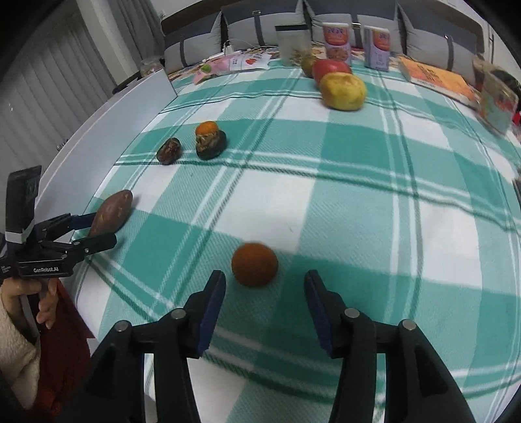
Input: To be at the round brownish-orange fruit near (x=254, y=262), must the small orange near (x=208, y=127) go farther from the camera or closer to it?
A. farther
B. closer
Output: B
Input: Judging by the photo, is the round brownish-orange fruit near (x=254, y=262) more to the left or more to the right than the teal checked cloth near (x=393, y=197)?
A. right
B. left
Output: B
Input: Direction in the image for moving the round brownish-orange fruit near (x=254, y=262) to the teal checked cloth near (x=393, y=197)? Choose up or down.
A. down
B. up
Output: B
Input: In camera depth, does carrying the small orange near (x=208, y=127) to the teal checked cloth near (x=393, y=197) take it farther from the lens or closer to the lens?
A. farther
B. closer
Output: B
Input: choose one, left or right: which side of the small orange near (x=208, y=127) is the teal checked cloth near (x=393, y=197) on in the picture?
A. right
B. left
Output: A
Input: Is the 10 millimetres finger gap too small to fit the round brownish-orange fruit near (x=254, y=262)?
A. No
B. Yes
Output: B
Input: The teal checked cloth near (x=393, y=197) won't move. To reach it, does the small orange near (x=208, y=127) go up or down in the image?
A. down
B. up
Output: A
